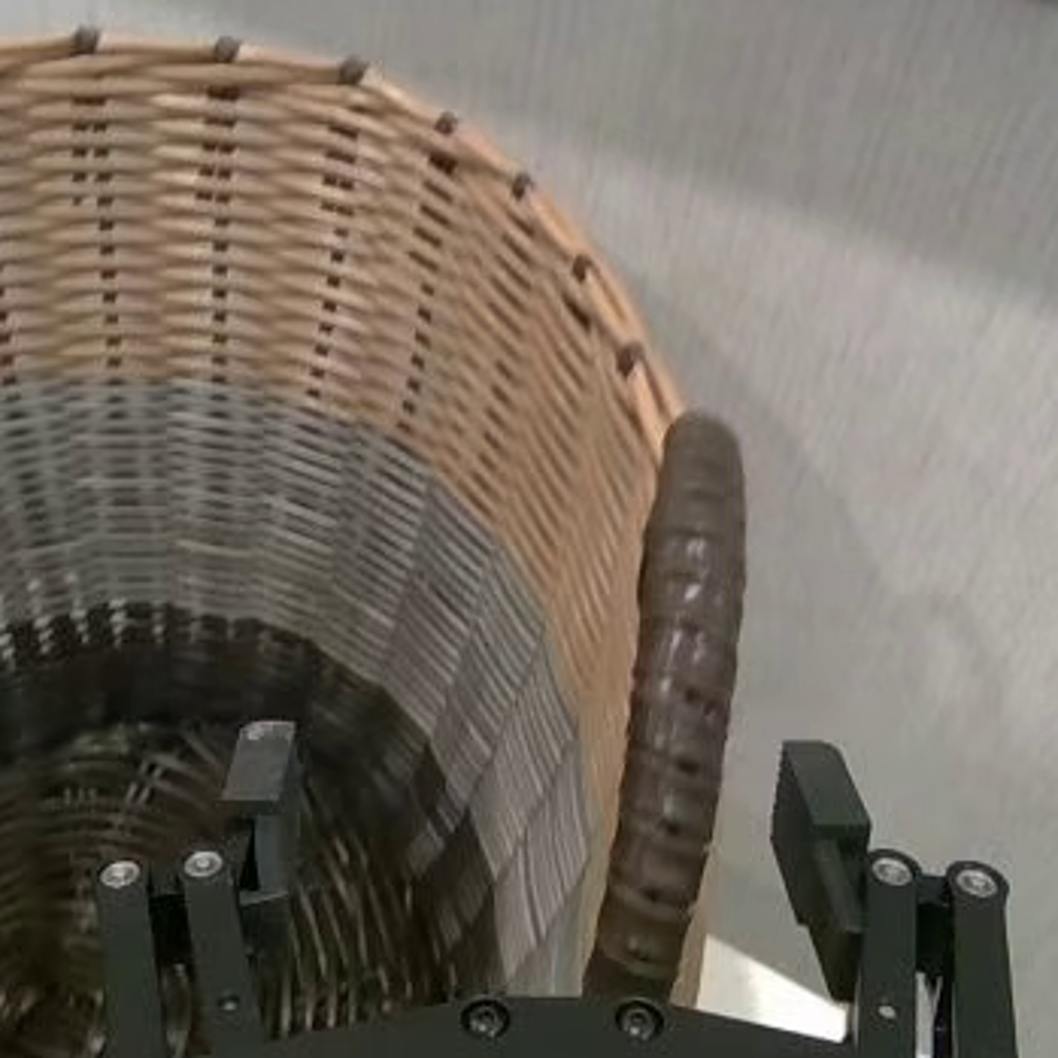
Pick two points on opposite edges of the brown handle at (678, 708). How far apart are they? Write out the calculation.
Real size ≈ 1.2 cm
Edges: (631, 702), (727, 715)
Size in pixels = √((727 − 631)² + (715 − 702)²) = 97 px
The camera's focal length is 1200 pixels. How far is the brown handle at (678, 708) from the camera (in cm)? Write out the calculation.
Depth = focal length × real size ÷ size in pixels = 1200 × 1.2 ÷ 97 = 14.8 cm
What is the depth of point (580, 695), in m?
0.351
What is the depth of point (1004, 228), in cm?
38.9
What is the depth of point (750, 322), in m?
0.465
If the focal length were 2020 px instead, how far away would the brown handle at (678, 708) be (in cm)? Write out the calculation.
Depth = focal length × real size ÷ size in pixels = 2020 × 1.2 ÷ 97 = 25.0 cm
